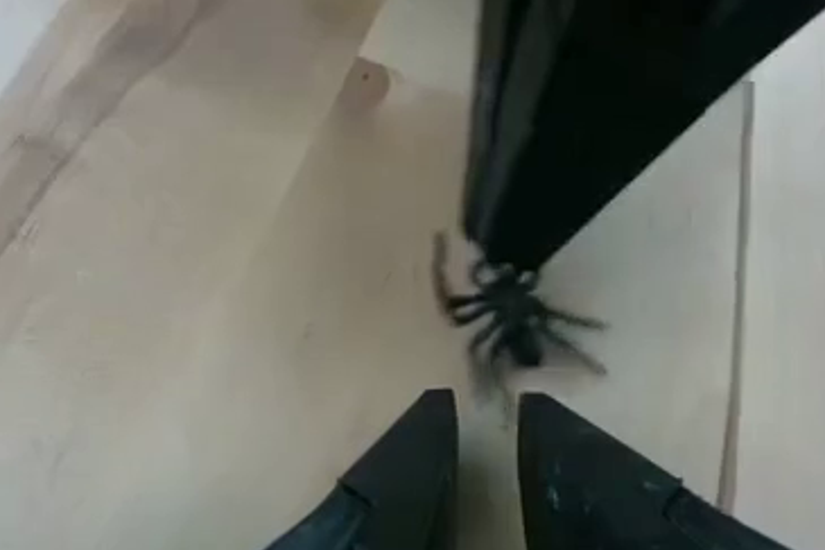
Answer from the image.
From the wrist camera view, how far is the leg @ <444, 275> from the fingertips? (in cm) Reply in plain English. The Euclidean distance from the gripper fingertips to the leg @ <444, 275> is 3 centimetres.
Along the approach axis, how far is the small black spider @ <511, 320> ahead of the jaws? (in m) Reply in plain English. Depth-wise, along the approach, the small black spider @ <511, 320> lies in front of the fingers by 0.02 metres.
